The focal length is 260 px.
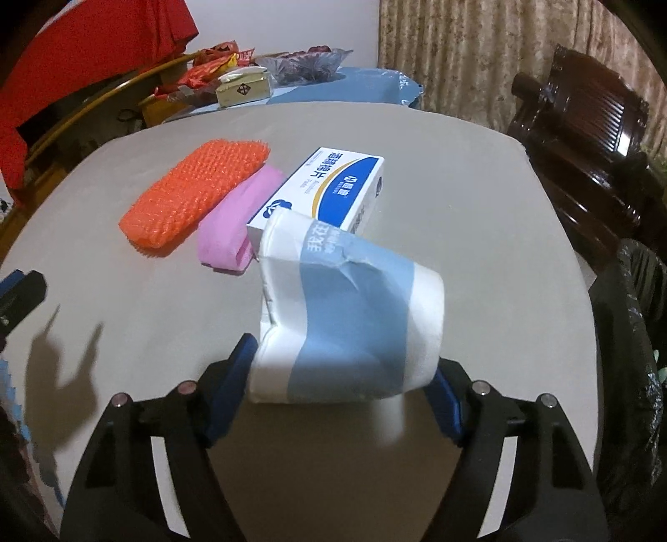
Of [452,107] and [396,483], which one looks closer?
[396,483]

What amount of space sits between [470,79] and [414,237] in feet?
6.858

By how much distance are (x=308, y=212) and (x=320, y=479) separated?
136mm

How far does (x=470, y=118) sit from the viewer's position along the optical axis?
154.6cm

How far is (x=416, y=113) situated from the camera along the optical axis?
13.12 inches

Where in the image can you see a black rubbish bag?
(630, 334)

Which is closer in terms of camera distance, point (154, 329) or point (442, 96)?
point (154, 329)

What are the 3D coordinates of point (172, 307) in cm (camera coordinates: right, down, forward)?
(-10.5, 2.2, 14.1)

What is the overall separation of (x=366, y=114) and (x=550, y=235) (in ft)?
0.967

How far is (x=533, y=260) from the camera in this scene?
151 millimetres

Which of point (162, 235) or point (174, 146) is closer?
point (162, 235)

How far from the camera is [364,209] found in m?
0.161

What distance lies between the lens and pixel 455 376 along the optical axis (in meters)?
0.080

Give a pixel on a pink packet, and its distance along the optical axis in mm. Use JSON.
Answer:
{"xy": [238, 221], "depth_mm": 152}

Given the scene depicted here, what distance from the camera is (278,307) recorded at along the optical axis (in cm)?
10.1

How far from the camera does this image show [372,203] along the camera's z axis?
17.6cm

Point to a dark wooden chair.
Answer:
(584, 138)

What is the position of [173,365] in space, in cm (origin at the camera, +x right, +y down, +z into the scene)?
(-9.2, 5.3, 11.8)

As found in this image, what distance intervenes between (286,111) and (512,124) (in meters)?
1.061

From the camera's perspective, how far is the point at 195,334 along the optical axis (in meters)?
0.130
